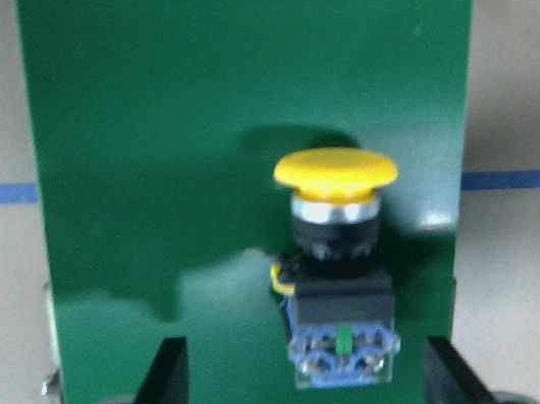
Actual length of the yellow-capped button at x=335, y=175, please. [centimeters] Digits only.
4.1
